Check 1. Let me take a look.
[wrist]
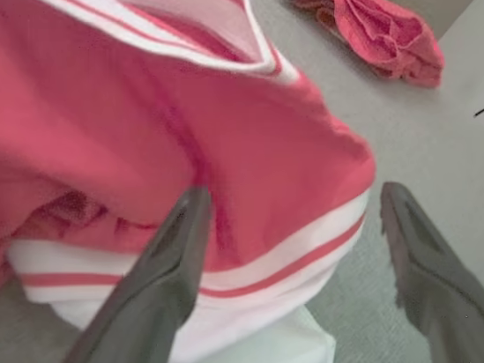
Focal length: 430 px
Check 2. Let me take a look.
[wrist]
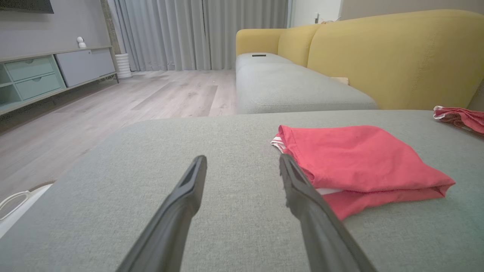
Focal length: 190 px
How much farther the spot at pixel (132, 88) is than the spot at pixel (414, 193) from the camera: 2110mm.
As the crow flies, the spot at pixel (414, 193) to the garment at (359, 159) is 78mm.
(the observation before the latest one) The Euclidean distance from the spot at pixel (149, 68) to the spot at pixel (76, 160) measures 31mm.
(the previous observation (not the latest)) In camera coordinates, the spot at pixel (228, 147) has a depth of 136mm.
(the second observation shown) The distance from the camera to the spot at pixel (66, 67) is 1754mm.
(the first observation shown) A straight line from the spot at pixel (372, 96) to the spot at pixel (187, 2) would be 283mm long.
